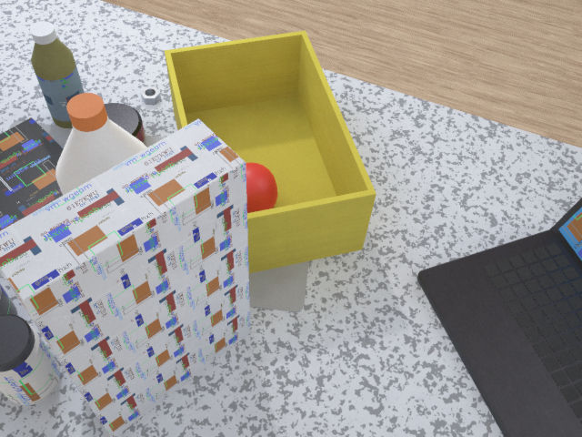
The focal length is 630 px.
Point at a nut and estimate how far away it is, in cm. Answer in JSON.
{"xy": [152, 93], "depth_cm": 96.7}
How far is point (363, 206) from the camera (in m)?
0.736
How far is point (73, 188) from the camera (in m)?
0.557
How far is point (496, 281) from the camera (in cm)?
78.7
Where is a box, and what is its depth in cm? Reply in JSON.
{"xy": [139, 272], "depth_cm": 48.8}
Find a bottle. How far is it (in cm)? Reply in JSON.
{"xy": [55, 72], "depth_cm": 83.6}
